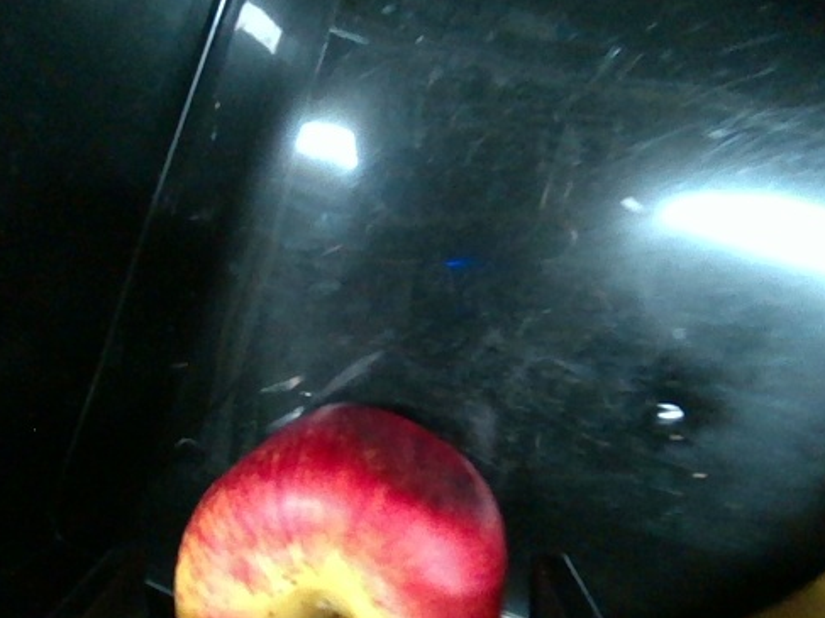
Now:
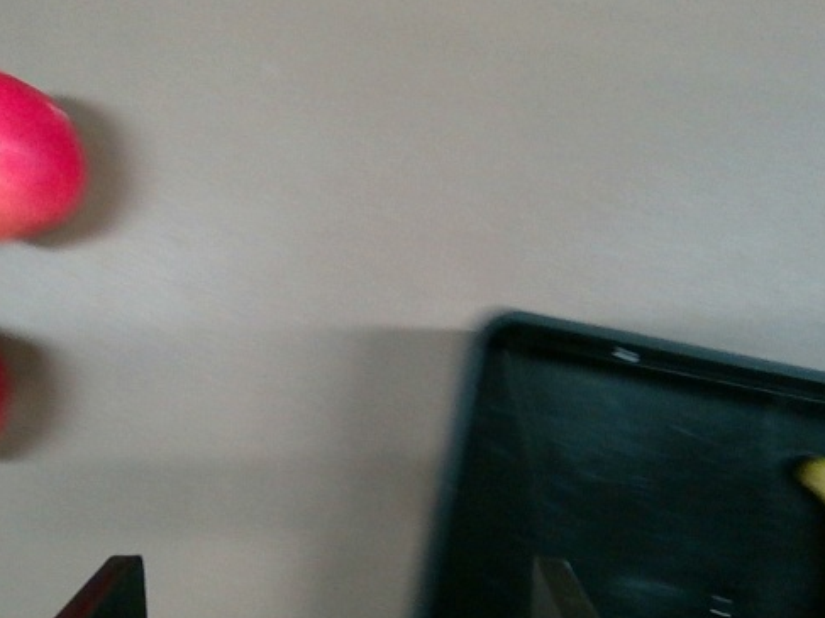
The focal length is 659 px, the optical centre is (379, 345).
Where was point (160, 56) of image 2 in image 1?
out of view
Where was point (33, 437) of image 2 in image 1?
out of view
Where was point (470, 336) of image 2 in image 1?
out of view
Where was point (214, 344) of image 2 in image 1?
out of view
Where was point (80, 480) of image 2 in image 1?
out of view
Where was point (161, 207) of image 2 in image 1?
out of view
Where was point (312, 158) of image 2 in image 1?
out of view
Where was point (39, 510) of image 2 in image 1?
out of view
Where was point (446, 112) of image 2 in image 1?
out of view
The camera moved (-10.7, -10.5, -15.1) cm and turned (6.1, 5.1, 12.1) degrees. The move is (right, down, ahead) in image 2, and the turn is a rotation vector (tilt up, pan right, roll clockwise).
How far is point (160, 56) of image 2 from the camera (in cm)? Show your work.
In image 1: out of view, so can't triangulate
Depth: about 32.4 cm
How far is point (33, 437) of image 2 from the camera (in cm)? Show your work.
In image 1: out of view, so can't triangulate
Depth: about 33.9 cm
